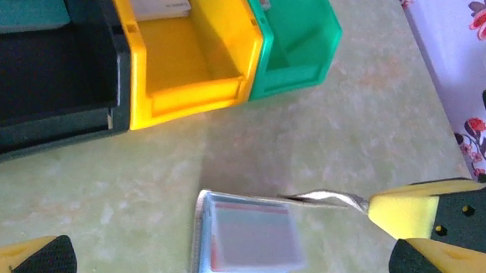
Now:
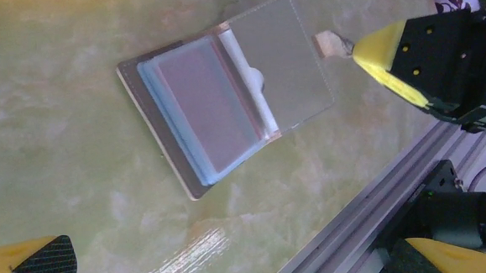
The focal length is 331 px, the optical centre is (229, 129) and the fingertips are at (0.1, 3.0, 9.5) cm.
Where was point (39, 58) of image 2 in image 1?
[152, 167]
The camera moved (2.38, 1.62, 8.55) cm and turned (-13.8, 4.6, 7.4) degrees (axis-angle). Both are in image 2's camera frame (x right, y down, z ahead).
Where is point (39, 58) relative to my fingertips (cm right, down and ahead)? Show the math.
In image 1: (152, 167)
Lens distortion: small
Corrected for the turn = (152, 167) rotated by (13.8, -4.6, -7.4) degrees = (124, 99)
Disparity in x = 124 - 39 = 85 px
Pixels from centre = 124 - 229 = -105 px
Depth = (focal length * move right - pixels from centre * move ahead) / disparity = (331 * 2.38 - (-105) * 8.55) / 85 = (787.78 - (-897.75)) / 85 = 1685.53 / 85 = 19.8 cm
Right of the camera ~ -11.5 cm
Down from the camera ~ -4.4 cm
Offset = (right, down, depth) - fingertips = (-11.5, -4.4, 19.8) - (0.1, 3.0, 9.5) = (-11.6, -7.4, 10.3) cm
Is that point where the fingertips would close? no
